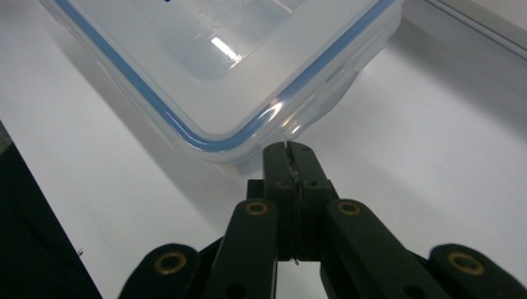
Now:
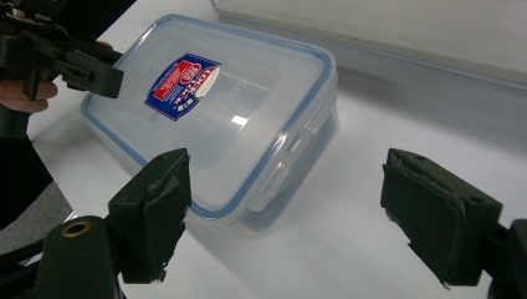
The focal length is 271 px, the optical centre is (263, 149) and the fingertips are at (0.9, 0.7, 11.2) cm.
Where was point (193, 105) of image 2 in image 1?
out of view
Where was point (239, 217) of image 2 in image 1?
[242, 155]
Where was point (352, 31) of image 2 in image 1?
out of view
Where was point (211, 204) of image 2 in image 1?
[206, 131]
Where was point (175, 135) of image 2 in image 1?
[165, 21]
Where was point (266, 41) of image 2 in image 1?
out of view
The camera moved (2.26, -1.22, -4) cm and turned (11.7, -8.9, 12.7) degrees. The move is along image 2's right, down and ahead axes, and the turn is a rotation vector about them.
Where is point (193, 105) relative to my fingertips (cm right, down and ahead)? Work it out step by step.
Same point in image 1: out of view, so can't triangulate
Depth by eye ~ 17.8 cm
Right of the camera = (x - centre x) * depth / focal length = (193 - 263) * 17.8 / 271 = -4.6 cm
Down from the camera = (y - centre y) * depth / focal length = (105 - 149) * 17.8 / 271 = -2.9 cm
From the fingertips = (right, down, depth) - fingertips = (-4.6, -2.9, 17.8) - (0.9, 0.7, 11.2) = (-5.5, -3.6, 6.6) cm
Between the fingers? no
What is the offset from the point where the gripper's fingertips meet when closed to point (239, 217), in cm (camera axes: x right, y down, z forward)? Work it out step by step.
Same point in image 1: (242, 155)
Lens distortion: small
With the camera's turn undone = (242, 155) rotated by (-11.7, 8.9, -12.7) degrees = (292, 211)
Parallax in x = 292 - 239 = 53 px
Pixels from centre = 292 - 263 = 29 px
Depth = (focal length * move right - pixels from centre * move ahead) / parallax = (271 * 2.26 - 29 * (-4)) / 53 = (612.46 - (-116)) / 53 = 728.46 / 53 = 13.7 cm
Right of the camera = (x - centre x) * depth / focal length = (239 - 263) * 13.7 / 271 = -1.2 cm
Down from the camera = (y - centre y) * depth / focal length = (217 - 149) * 13.7 / 271 = 3.4 cm
From the fingertips = (right, down, depth) - fingertips = (-1.2, 3.4, 13.7) - (0.9, 0.7, 11.2) = (-2.1, 2.7, 2.5) cm
Between the fingers? no
